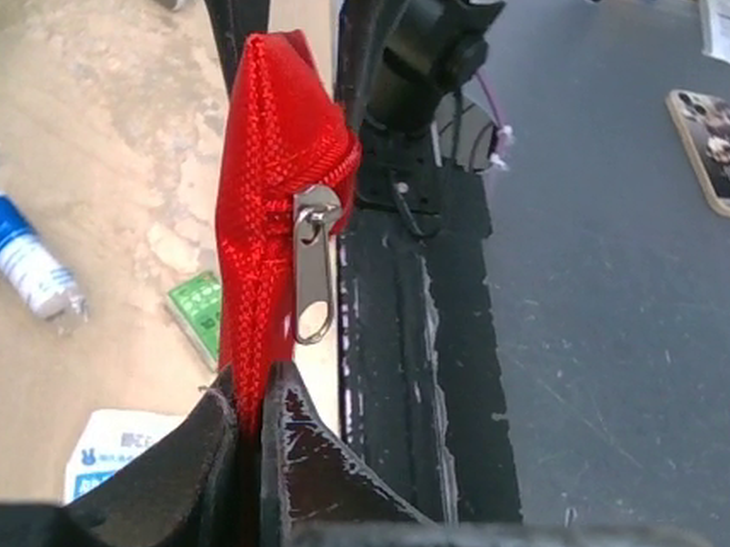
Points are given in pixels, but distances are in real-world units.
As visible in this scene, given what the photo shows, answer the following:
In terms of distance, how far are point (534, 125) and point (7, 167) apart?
443 mm

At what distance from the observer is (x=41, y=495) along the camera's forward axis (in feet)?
1.239

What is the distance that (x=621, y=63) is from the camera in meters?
0.768

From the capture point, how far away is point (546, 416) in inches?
20.04

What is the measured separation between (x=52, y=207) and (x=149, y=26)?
20.0cm

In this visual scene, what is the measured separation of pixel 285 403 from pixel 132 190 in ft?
1.360

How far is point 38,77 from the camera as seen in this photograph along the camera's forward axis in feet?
1.707

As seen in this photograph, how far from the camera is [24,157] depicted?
481 mm

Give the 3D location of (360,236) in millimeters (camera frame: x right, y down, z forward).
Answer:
(-4, -28, 540)

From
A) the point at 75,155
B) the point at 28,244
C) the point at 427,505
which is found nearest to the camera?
the point at 28,244

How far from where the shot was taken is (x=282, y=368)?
126 mm

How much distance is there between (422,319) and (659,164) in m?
0.324

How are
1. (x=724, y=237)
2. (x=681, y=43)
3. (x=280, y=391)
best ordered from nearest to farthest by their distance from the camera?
(x=280, y=391), (x=724, y=237), (x=681, y=43)

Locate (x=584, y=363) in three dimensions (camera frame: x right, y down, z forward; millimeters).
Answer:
(156, 65, 544)

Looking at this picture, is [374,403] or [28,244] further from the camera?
[374,403]

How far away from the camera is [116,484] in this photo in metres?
0.086

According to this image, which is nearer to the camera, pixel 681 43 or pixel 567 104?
pixel 567 104

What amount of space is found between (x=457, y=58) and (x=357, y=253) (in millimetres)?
152

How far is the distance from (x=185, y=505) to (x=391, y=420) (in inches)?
15.69

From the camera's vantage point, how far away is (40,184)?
0.474 meters

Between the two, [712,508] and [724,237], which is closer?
[712,508]

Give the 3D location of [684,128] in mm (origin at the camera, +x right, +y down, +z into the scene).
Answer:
(307, -141, 731)

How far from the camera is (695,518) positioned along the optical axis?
1.661ft
